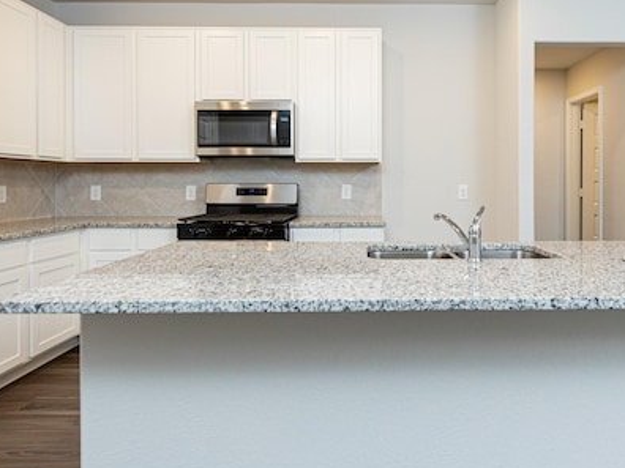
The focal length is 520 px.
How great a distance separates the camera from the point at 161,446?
1.58 m

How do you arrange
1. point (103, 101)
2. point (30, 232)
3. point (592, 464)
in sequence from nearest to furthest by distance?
point (592, 464), point (30, 232), point (103, 101)

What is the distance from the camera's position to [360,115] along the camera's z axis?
3720mm

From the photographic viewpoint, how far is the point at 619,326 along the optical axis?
143 centimetres

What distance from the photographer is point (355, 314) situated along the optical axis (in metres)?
1.50

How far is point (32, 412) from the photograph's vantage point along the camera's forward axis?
286cm

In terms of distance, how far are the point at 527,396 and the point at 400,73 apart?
3117 mm

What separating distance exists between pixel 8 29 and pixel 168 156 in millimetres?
1210

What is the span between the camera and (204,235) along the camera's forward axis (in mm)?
3535

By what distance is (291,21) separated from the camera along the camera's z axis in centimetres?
404

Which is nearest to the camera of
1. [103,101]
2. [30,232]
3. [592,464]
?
[592,464]

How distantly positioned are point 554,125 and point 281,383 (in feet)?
17.3

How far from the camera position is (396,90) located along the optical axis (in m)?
4.07

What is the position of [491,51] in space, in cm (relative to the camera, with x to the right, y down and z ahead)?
(143, -146, 396)

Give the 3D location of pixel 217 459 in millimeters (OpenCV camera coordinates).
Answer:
(-263, 636, 1575)

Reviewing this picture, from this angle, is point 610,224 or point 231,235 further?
point 610,224

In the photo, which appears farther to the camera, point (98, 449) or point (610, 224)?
point (610, 224)

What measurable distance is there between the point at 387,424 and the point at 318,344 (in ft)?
1.01

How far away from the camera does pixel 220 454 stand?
1.57 m

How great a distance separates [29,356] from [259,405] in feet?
7.41

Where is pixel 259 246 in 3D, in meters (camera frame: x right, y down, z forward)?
(-0.21, 0.05, 2.19)

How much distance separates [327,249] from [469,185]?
242cm

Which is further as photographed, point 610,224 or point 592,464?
point 610,224
